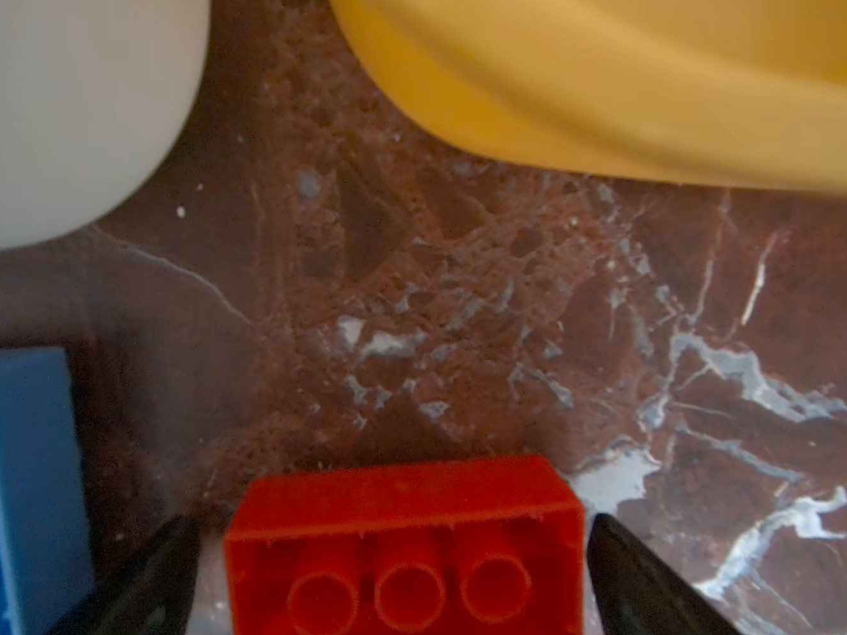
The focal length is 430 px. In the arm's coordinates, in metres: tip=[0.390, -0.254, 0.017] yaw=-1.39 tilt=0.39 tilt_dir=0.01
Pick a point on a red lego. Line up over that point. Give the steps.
Red lego: at (399, 574)
Where the gripper would land: (387, 545)
Error right in the image ≈ 0.002 m
Error up in the image ≈ 0.003 m
Image right, in the arm's axes = (cos(yaw), sin(yaw)) = (cos(-1.39), sin(-1.39)) = (0.180, -0.984)
Image up, in the arm's axes = (-sin(yaw), cos(yaw)) = (0.984, 0.180)
Move = error right * image right + error up * image up = 0.002 * (0.180, -0.984) + 0.003 * (0.984, 0.180) = (0.003, -0.001) m
New position = tip + move = (0.390, -0.254) + (0.003, -0.001) = (0.393, -0.255) m
Length of the move = sqrt(0.003^2 + (-0.001)^2) = 0.003 m
Already lined up (within 0.02 m)? 0.003 < 0.02, so yes
